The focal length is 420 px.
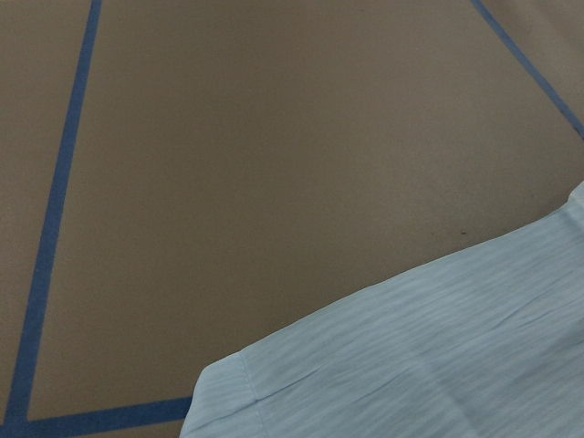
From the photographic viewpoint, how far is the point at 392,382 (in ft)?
0.703

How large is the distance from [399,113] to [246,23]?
0.577ft

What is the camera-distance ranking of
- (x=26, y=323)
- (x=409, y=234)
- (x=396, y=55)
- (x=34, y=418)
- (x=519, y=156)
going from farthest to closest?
(x=396, y=55), (x=519, y=156), (x=409, y=234), (x=26, y=323), (x=34, y=418)

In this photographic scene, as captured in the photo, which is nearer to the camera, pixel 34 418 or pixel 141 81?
pixel 34 418

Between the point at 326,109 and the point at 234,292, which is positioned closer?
the point at 234,292

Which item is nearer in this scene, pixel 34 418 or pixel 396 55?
pixel 34 418

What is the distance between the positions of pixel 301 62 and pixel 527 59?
21.8cm

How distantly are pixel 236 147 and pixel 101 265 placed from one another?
0.122 m

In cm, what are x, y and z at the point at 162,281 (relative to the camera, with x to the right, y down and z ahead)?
(-7.4, 3.4, 24.1)

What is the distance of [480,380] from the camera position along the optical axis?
21.9cm

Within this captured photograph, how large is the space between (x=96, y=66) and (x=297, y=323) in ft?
0.902

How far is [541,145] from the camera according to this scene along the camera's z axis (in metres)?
0.332

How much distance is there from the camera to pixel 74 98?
326 millimetres

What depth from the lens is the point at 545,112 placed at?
1.170 feet

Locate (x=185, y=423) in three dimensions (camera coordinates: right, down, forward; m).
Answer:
(-0.049, 0.093, 0.195)

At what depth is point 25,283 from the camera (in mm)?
234

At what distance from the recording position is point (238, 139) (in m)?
0.312

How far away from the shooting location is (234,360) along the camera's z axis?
8.50 inches

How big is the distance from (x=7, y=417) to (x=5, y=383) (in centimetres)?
1.6

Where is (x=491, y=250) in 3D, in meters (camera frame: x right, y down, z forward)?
(0.125, 0.018, 0.267)

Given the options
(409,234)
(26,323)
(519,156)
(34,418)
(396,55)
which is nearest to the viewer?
(34,418)

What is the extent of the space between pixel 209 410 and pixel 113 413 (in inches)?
1.77

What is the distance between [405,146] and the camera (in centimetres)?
32.0
